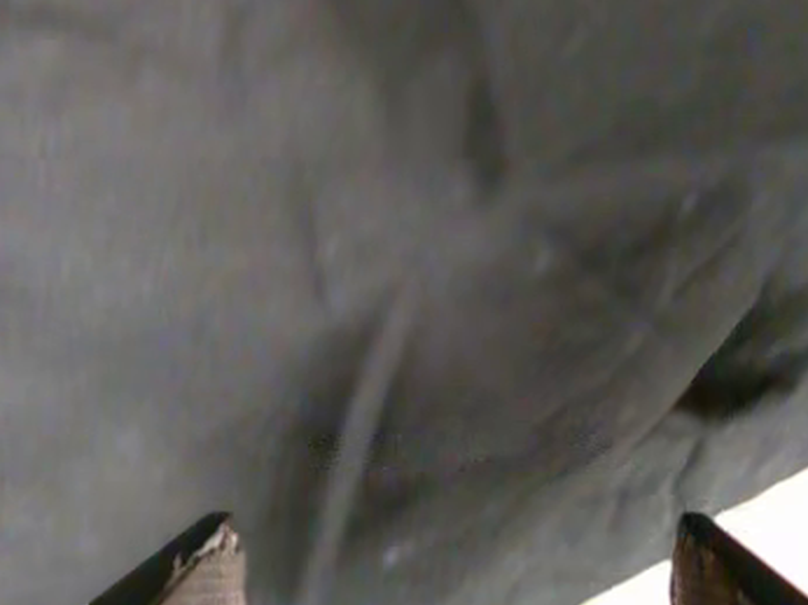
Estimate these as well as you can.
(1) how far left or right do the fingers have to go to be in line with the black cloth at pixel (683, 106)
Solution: right 1.9 inches
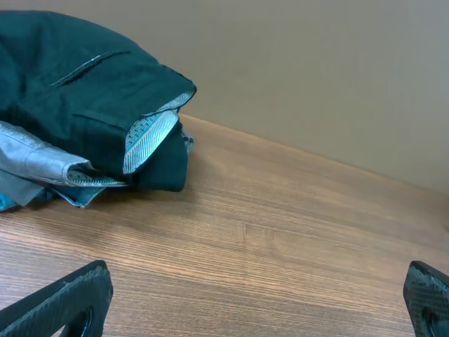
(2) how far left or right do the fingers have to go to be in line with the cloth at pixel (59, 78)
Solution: left 7.9 inches
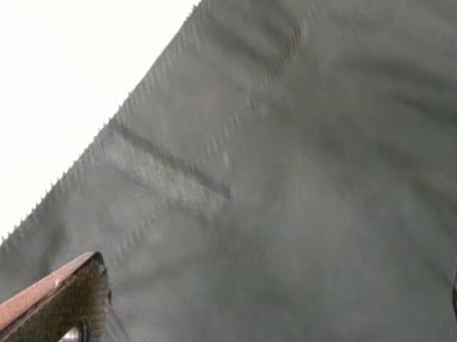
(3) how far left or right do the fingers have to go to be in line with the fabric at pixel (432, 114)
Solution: right 2.5 inches
